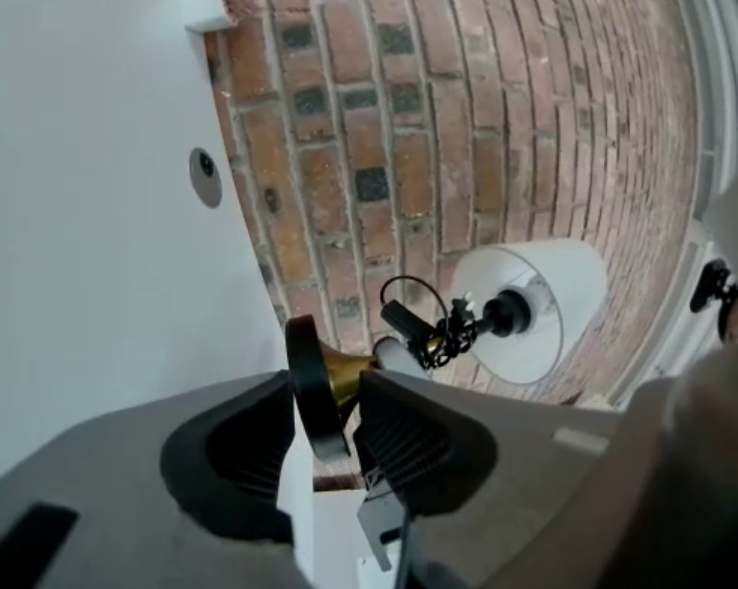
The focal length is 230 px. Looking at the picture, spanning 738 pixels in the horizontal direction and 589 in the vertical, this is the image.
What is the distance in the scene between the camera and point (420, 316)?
395 millimetres

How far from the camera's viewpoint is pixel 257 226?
0.855ft

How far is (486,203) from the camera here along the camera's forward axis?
1.017 ft

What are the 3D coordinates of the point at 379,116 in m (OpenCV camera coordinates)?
(0.020, -0.210, 0.223)

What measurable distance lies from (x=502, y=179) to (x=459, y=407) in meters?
0.34

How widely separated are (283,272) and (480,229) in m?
0.30

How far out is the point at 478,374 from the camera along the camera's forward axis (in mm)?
537

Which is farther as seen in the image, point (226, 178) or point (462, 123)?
point (462, 123)

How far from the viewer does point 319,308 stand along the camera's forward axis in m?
0.35

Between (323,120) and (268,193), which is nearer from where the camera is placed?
(323,120)

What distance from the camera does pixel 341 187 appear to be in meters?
0.26

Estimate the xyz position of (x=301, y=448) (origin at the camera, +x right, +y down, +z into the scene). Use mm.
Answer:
(-104, 264, 342)

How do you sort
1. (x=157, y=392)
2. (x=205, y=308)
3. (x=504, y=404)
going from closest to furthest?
(x=504, y=404) < (x=157, y=392) < (x=205, y=308)

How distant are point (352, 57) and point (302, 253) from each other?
256mm

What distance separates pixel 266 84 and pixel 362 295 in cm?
31.2

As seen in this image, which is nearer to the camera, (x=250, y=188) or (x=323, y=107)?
(x=323, y=107)

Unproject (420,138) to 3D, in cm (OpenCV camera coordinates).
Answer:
(7.1, -19.2, 24.6)

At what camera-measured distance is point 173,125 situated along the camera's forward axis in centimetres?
10.9

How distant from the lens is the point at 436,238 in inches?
12.72

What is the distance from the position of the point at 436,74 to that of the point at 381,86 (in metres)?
0.08

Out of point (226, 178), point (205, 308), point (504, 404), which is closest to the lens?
point (504, 404)

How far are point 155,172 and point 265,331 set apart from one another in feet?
0.75

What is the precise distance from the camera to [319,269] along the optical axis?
0.31 metres
